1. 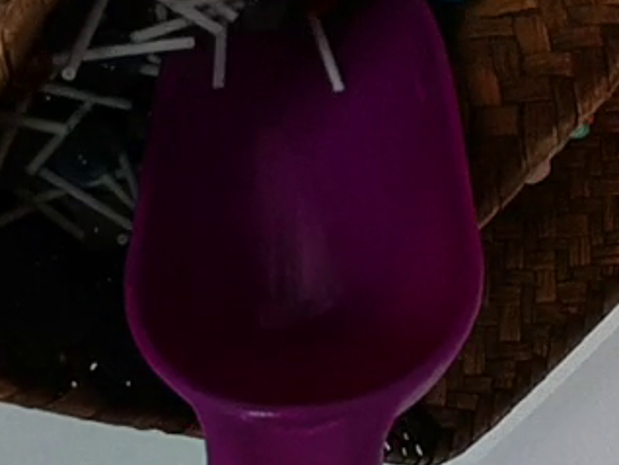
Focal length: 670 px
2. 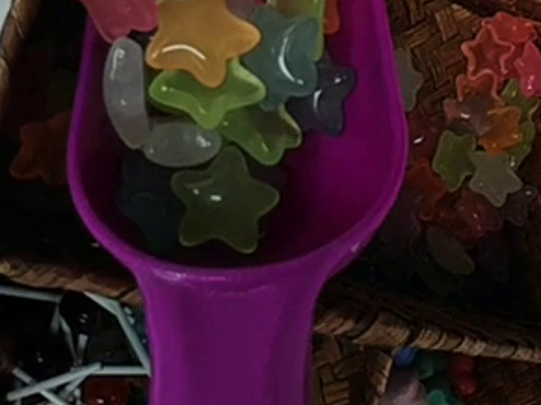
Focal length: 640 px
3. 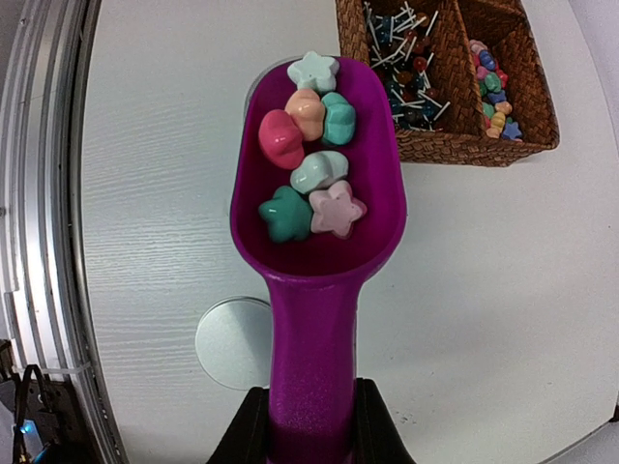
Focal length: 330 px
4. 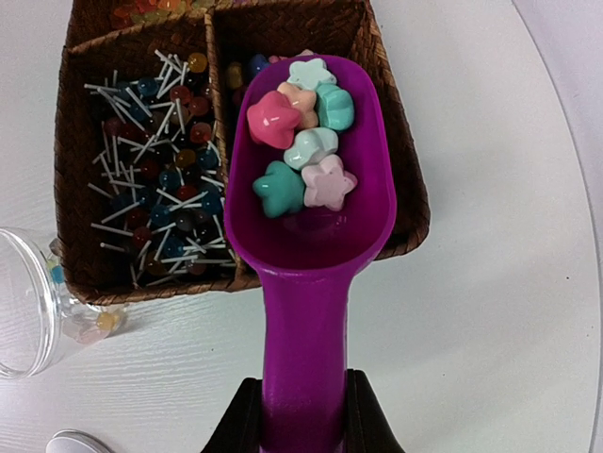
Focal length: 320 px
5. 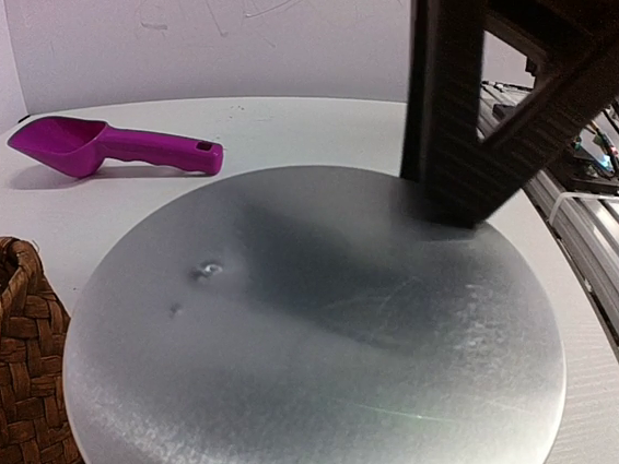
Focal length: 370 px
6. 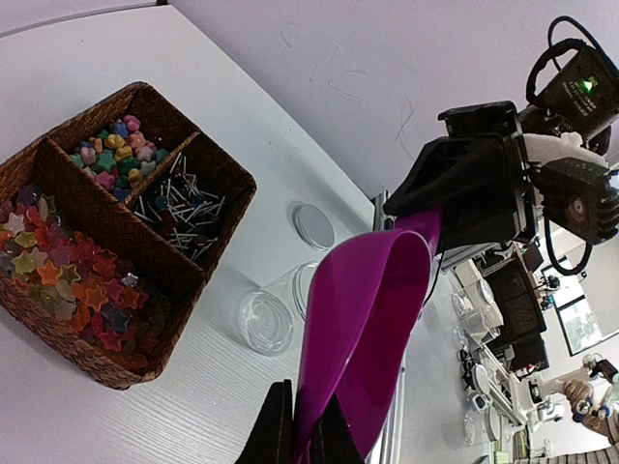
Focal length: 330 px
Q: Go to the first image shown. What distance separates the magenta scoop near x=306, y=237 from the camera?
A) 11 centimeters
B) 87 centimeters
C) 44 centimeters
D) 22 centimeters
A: A) 11 centimeters
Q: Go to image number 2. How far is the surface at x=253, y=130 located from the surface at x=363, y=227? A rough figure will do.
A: 3 centimeters
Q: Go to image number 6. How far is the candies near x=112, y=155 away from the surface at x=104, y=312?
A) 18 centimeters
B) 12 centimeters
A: A) 18 centimeters
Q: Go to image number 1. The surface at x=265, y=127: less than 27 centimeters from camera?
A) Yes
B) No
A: A) Yes
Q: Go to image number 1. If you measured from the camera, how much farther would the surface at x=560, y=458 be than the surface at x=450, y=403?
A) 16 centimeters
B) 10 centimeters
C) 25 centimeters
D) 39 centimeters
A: C) 25 centimeters
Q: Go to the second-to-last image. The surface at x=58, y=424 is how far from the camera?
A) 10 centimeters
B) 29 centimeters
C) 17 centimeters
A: A) 10 centimeters
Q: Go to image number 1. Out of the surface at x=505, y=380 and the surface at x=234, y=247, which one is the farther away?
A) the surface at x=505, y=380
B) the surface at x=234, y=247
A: A) the surface at x=505, y=380
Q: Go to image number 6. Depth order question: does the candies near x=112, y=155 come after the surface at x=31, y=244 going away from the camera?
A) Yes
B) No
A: A) Yes
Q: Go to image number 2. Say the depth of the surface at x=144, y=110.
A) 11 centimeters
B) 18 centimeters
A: A) 11 centimeters
